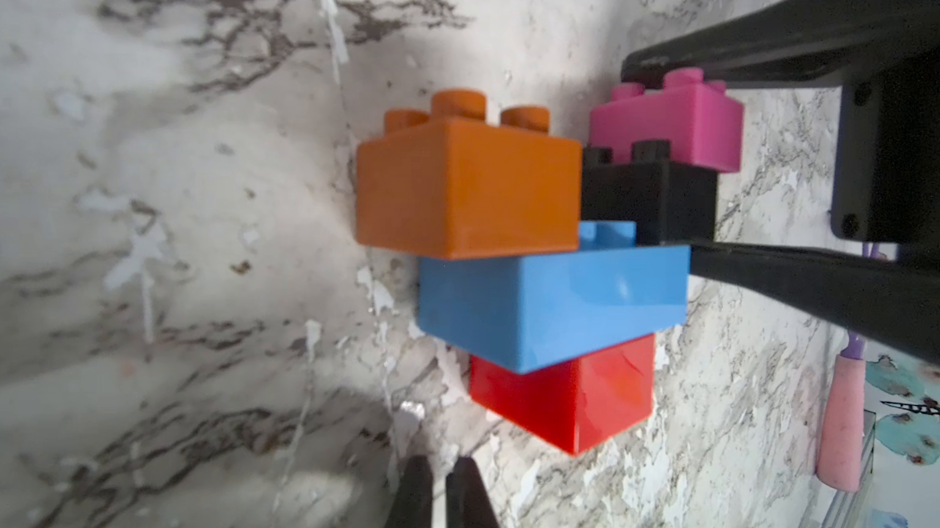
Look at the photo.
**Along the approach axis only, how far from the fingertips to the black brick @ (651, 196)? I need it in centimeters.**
2.5cm forward.

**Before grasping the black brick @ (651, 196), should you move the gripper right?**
yes

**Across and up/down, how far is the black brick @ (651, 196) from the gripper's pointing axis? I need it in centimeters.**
4.8cm right, 5.4cm up.

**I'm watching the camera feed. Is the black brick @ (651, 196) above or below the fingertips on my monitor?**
Above.

